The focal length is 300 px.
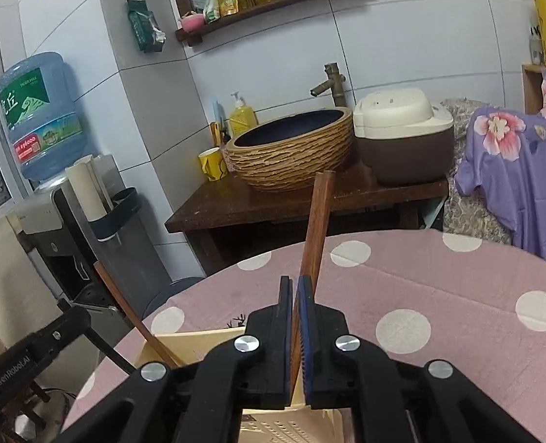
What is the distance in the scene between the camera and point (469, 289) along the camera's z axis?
334 mm

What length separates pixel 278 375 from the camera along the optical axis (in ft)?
0.240

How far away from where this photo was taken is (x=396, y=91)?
0.662 meters

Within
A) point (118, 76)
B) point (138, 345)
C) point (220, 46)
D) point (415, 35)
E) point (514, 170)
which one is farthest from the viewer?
point (220, 46)

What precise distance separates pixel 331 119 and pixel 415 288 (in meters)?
0.655

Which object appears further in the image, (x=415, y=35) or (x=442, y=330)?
(x=415, y=35)

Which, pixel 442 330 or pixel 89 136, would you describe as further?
pixel 89 136

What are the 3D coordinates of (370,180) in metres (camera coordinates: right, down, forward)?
(0.240, -0.101, 0.708)

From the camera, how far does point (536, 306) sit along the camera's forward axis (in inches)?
10.12

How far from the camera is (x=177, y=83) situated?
3.252 feet

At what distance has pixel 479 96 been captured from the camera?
32.92 inches

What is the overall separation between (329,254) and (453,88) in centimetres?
84.0

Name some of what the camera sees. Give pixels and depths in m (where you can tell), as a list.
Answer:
- cream utensil holder (290,434): 0.172 m
- brown chopstick (317,225)

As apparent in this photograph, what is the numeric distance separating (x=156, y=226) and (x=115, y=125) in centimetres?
37.3

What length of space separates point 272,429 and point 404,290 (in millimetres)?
287

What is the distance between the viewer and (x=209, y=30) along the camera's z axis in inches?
36.72

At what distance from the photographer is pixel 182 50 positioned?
1012 mm

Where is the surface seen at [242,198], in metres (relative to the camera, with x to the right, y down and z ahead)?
(-0.089, -0.066, 0.860)
